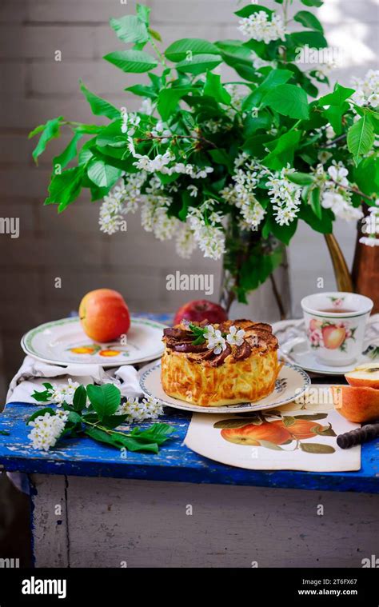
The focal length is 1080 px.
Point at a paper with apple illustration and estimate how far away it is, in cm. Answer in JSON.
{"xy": [277, 436], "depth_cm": 127.3}
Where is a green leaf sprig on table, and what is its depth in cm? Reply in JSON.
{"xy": [92, 421], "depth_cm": 130.9}
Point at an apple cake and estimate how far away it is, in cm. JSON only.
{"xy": [220, 362], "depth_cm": 129.5}
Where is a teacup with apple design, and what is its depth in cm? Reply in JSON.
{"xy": [336, 325], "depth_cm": 142.5}
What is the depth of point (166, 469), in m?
1.226
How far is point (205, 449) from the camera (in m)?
1.242
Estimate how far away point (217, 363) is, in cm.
129.4
